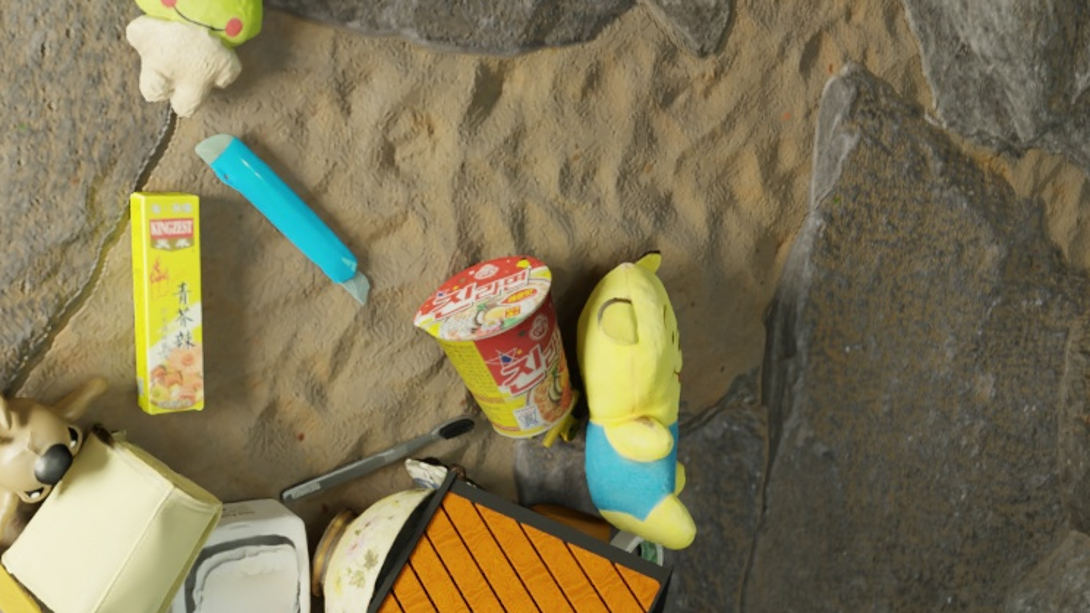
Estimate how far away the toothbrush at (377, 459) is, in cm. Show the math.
Edges: (280, 500), (475, 420)
Real size across the line of sight ≈ 16.1 cm
Apparent size = √((475 - 280)² + (500 - 420)²) = 211 px
Focal length ≈ 1340 px
Distance from the camera = focal length · real size / apparent size = 1340 · 16.1 / 211 = 102.2 cm
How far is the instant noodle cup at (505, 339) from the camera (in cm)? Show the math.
Edges: (454, 275), (566, 424)
Real size across the line of sight ≈ 14.0 cm
Apparent size = √((566 - 454)² + (424 - 275)²) = 186 px
Distance from the camera = focal length · real size / apparent size = 1340 · 14.0 / 186 = 100.9 cm
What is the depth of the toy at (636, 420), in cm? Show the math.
Edges: (645, 254), (669, 549)
Real size across the line of sight ≈ 23.2 cm
Apparent size = √((669 - 645)² + (549 - 254)²) = 296 px
Distance from the camera = focal length · real size / apparent size = 1340 · 23.2 / 296 = 105.0 cm
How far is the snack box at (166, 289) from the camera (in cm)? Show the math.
Edges: (165, 193), (169, 413)
Real size across the line of sight ≈ 15.0 cm
Apparent size = √((169 - 165)² + (413 - 193)²) = 220 px
Distance from the camera = focal length · real size / apparent size = 1340 · 15.0 / 220 = 91.4 cm
